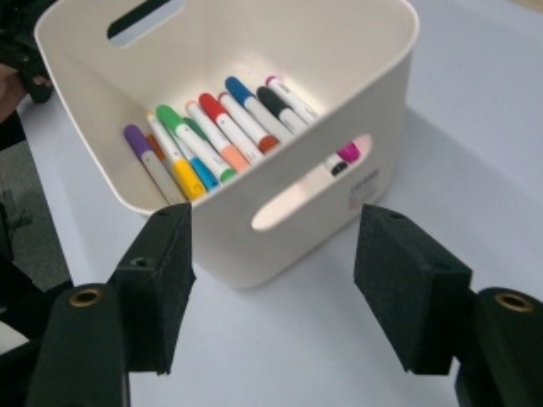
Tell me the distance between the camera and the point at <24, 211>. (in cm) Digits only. 135.1
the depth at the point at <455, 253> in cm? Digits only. 27.5
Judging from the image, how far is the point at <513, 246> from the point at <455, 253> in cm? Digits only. 3.7
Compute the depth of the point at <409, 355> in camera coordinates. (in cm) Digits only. 7.9
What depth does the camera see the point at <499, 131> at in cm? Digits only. 31.5
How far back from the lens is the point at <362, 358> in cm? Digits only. 24.9
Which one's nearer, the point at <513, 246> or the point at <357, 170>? point at <357, 170>
